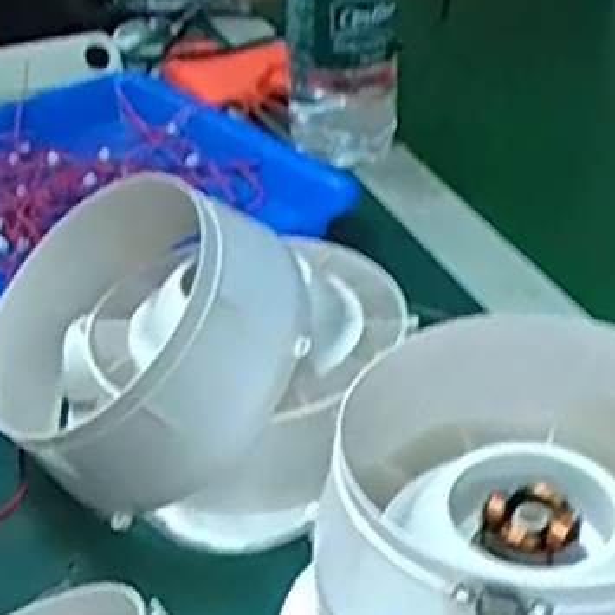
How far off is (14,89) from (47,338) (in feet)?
0.96

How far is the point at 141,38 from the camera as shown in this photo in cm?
73.7

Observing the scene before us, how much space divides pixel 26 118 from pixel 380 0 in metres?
0.23

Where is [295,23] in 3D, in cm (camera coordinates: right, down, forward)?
(-0.7, -15.9, 61.6)

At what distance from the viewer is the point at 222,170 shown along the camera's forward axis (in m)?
0.63

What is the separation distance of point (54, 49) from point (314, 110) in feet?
0.65

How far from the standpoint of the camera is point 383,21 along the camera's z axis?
1.968 feet

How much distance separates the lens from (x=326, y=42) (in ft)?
2.00

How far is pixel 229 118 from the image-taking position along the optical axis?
27.31 inches

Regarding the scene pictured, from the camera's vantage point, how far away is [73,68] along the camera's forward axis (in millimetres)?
718

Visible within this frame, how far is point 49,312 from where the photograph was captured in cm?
47.1

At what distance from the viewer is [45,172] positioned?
62.4cm

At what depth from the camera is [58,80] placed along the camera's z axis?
0.72m

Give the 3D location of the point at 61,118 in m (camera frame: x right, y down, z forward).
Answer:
(-0.154, -0.118, 0.689)

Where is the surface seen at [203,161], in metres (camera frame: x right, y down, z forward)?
(-0.060, -0.085, 0.641)

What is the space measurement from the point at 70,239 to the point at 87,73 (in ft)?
1.00

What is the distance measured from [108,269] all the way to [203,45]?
0.33 m
